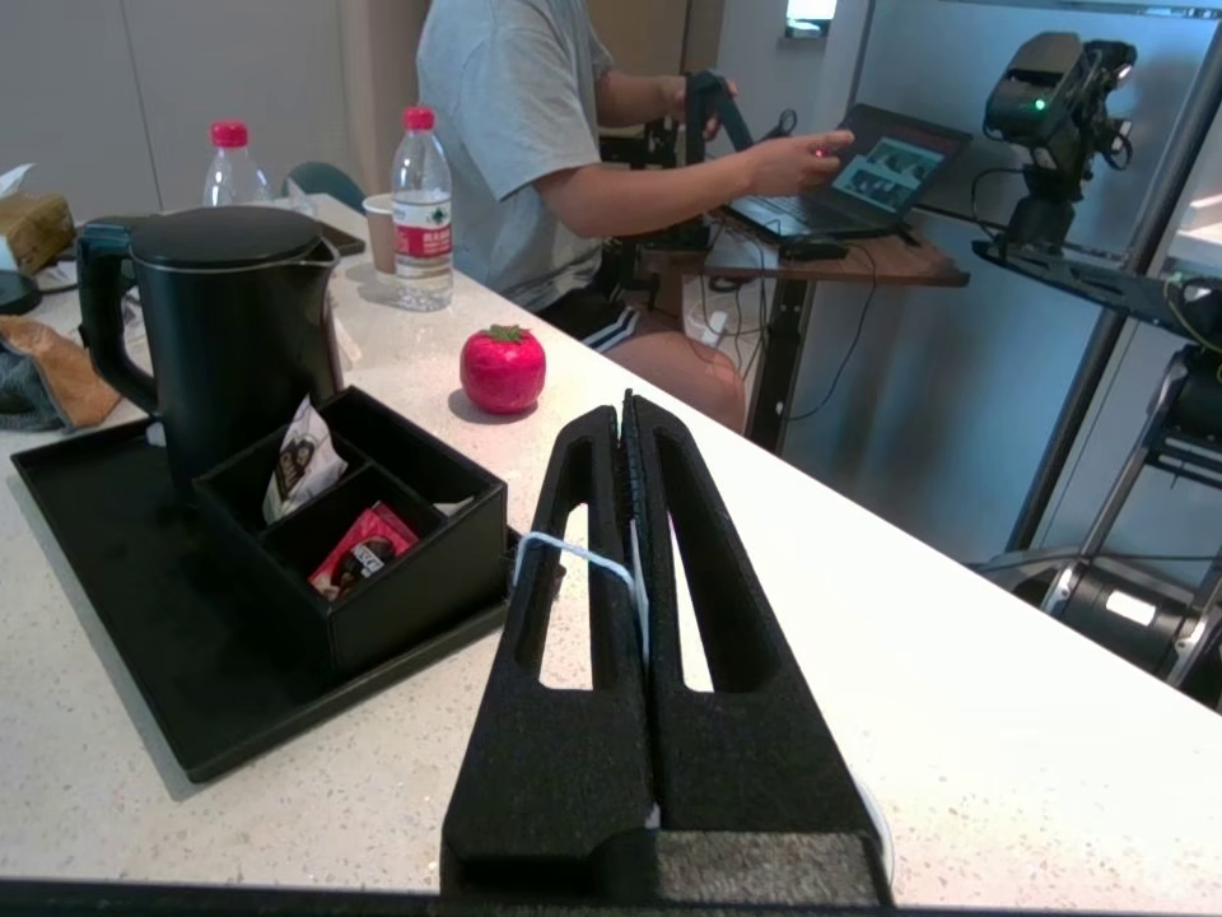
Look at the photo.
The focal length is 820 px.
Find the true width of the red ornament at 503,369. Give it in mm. ~74 mm
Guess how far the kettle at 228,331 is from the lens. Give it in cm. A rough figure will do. ~51 cm
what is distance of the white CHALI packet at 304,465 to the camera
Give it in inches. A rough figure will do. ~20 in
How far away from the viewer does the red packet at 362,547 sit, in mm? ~479 mm
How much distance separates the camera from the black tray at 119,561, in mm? ~535 mm
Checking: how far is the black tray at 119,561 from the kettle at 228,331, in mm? ~169 mm
